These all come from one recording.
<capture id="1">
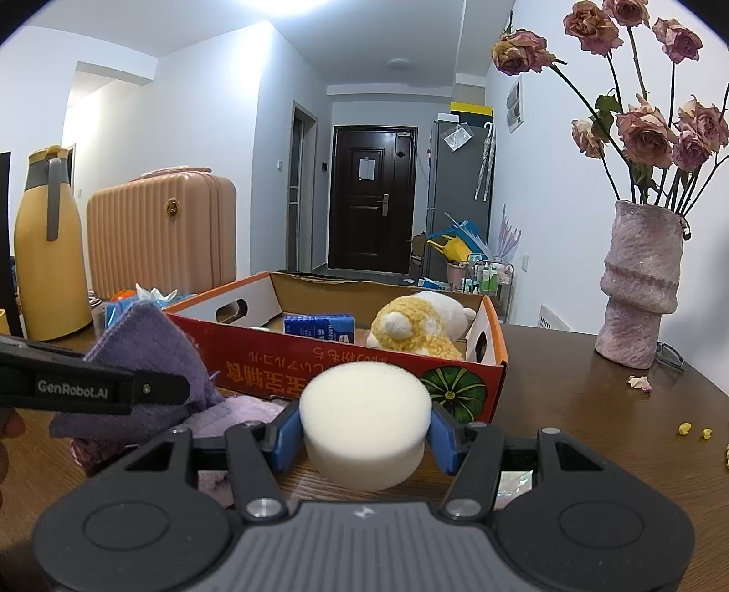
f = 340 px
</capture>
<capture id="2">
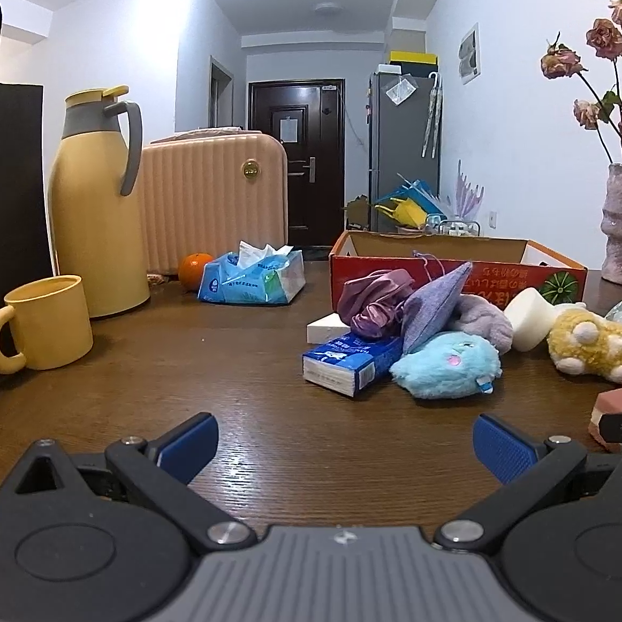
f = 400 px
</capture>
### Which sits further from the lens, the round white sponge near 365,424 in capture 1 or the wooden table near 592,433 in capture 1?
the wooden table

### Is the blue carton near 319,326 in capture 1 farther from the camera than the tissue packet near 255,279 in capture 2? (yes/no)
no

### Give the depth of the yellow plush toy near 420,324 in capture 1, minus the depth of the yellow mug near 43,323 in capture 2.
-4.3 centimeters

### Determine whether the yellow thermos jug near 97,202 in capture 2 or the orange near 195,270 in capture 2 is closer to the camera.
the yellow thermos jug

